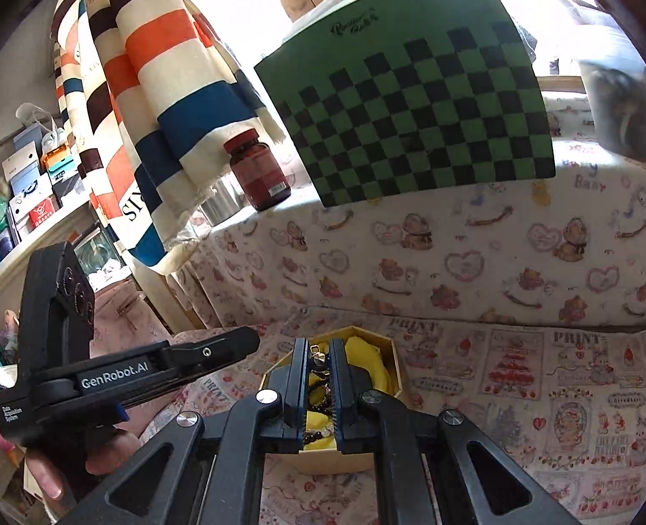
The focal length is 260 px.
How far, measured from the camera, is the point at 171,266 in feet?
1.568

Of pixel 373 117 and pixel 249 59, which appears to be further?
pixel 249 59

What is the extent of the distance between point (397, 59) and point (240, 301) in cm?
44.9

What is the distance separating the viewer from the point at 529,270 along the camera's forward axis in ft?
0.527

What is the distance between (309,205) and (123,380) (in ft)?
0.708

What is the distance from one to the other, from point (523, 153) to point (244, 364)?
36.0 cm

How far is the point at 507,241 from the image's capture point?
16.2 centimetres

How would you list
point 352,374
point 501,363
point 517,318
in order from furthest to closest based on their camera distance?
point 517,318, point 501,363, point 352,374

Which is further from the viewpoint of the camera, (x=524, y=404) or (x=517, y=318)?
(x=517, y=318)

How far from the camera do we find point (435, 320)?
24.5cm

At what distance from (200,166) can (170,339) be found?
255mm

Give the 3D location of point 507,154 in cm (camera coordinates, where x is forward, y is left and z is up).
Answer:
(11.2, -10.5, 6.3)

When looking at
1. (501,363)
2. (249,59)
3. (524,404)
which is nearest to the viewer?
(524,404)

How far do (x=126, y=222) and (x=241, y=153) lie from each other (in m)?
0.287

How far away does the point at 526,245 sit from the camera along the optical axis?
15.3 cm

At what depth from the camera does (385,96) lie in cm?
12.9

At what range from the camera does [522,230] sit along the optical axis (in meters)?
0.149

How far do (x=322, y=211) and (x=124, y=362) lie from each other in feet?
0.674

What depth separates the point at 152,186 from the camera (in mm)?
281

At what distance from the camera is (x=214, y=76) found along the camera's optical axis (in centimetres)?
23.6

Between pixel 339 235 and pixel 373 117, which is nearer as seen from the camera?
pixel 373 117

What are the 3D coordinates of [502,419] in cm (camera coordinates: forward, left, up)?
(12.7, -12.8, -10.8)

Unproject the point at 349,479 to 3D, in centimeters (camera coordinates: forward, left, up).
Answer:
(13.4, -1.9, -15.0)
